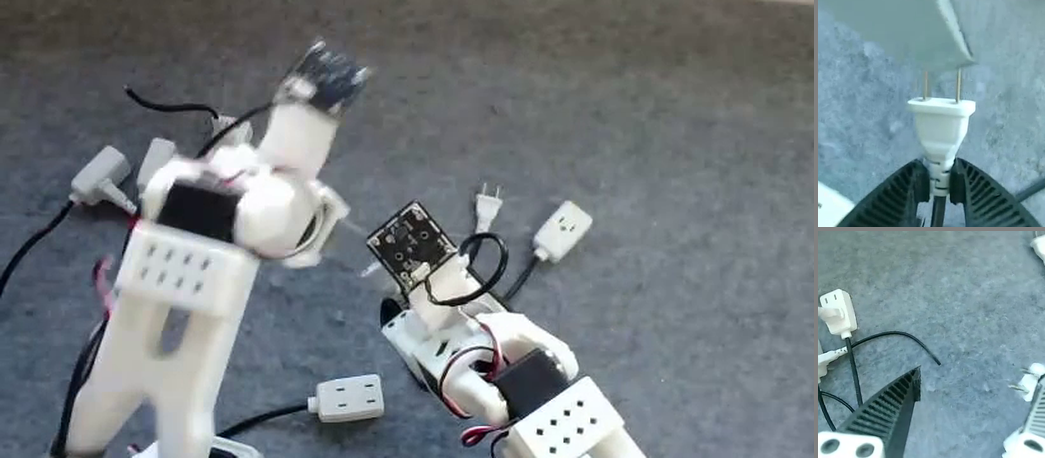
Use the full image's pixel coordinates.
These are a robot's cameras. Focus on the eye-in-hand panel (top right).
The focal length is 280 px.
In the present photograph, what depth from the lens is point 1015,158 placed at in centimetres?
19.4

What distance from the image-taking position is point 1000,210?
0.300 ft

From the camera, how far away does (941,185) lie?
0.122 meters

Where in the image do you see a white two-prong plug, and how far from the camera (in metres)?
(941, 119), 0.112 metres

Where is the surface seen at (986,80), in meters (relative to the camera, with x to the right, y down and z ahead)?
(0.042, -0.025, 0.212)

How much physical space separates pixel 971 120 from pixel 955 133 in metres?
0.091

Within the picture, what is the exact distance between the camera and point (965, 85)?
0.210m

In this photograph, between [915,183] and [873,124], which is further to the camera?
[873,124]

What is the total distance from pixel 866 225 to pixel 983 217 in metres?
0.036

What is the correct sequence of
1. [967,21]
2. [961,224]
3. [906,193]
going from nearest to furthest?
[906,193] → [961,224] → [967,21]

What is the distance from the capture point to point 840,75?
21.2cm

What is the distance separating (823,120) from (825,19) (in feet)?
0.261

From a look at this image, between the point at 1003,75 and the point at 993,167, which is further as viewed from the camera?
the point at 1003,75

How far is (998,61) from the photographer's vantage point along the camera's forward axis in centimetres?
21.6

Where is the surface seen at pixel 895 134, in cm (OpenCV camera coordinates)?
(-2.4, 1.5, 19.9)

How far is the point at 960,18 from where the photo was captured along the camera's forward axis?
0.228 meters

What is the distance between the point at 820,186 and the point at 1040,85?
16.5cm

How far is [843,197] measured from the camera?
0.172 m
